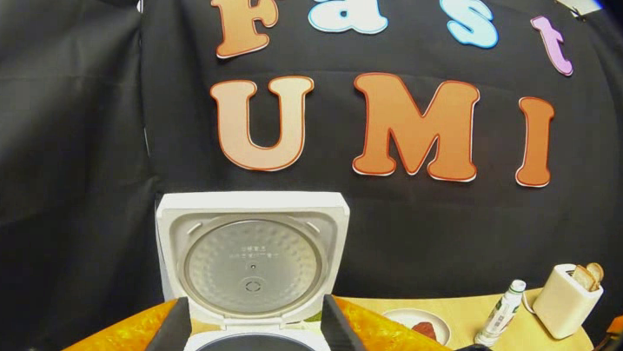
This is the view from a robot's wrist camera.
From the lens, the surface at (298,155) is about seven hundred eighty-one millimetres away.
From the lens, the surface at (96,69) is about six hundred three millimetres away.
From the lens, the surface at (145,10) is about seven hundred seventy-six millimetres away.
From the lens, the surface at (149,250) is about eight hundred seventy-three millimetres away.
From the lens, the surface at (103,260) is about six hundred thirty-eight millimetres away.
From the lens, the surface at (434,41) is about six hundred sixty-four millimetres away.
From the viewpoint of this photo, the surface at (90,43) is five hundred sixty-six millimetres away.
